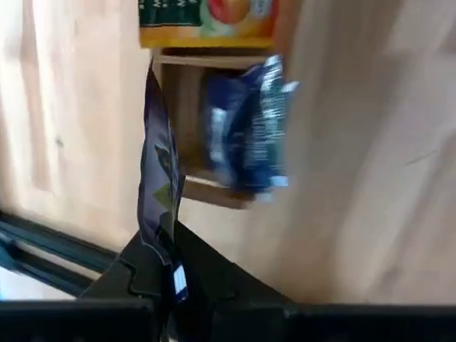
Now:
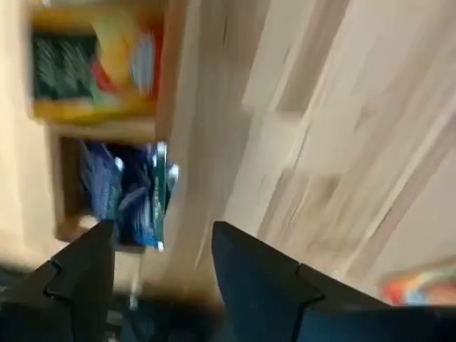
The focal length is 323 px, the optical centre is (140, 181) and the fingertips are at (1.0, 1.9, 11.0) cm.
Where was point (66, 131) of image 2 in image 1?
[172, 59]
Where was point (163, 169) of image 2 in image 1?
[277, 86]
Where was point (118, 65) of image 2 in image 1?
out of view
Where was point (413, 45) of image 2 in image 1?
out of view
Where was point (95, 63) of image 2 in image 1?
out of view
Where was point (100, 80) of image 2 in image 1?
[213, 3]
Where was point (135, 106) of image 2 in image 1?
[248, 40]
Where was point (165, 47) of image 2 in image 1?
out of view
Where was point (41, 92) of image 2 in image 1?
[147, 22]
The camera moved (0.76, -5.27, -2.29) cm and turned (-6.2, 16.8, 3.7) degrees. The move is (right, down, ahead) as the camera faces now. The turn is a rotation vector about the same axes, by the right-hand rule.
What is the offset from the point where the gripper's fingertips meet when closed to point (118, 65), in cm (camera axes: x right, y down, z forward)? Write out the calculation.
Same point in image 1: out of view, so can't triangulate
Depth ≈ 18.6 cm
Right of the camera = (x − centre x) × depth / focal length = (118 − 140) × 18.6 / 323 = -1.3 cm
Down from the camera = (y − centre y) × depth / focal length = (65 − 181) × 18.6 / 323 = -6.7 cm
From the fingertips = (right, down, depth) − fingertips = (-1.3, -6.7, 18.6) − (1.0, 1.9, 11.0) = (-2.3, -8.6, 7.6) cm
Would closing now pinch that exact spot? no
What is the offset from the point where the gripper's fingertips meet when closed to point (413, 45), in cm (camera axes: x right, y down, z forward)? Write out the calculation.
Same point in image 1: out of view, so can't triangulate
Depth ≈ 19.1 cm
Right of the camera ≈ 16.4 cm
Down from the camera ≈ -8.2 cm
From the fingertips = (right, down, depth) − fingertips = (16.4, -8.2, 19.1) − (1.0, 1.9, 11.0) = (15.4, -10.1, 8.1) cm
Would closing now pinch that exact spot? no
